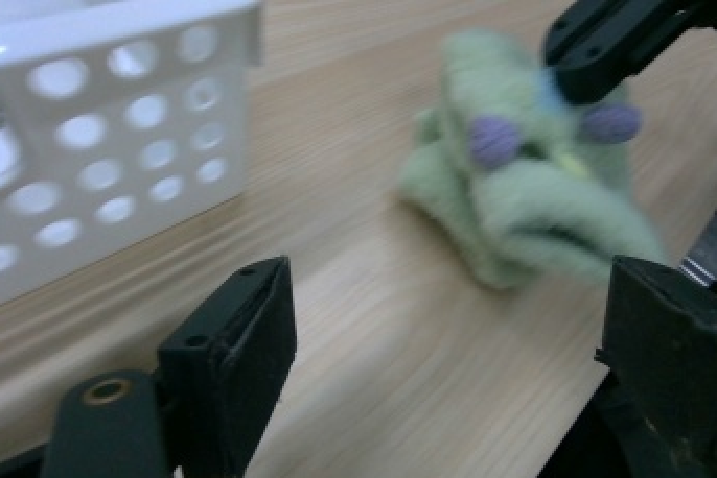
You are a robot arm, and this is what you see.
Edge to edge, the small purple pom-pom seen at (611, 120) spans 11 millimetres.
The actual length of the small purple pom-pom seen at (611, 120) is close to 17 millimetres.
